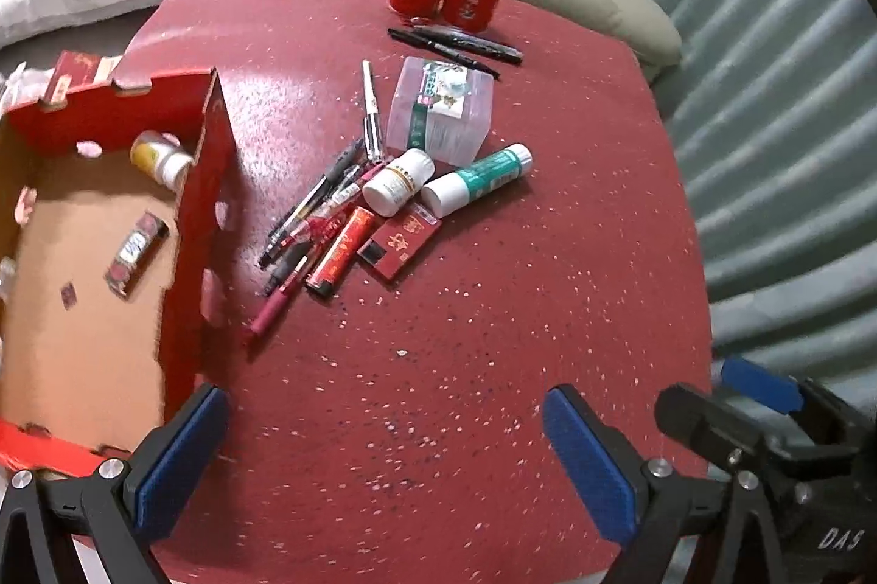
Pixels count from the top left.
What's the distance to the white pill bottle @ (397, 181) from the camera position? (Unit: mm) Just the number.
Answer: 278
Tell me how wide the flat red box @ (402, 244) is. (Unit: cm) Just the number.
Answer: 3.4
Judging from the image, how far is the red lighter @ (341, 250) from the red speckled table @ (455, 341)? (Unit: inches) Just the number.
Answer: 4.4
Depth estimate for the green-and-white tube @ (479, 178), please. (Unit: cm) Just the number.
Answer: 29.4
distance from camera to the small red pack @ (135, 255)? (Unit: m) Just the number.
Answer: 0.247
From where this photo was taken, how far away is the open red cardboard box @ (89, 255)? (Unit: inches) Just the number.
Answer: 9.8
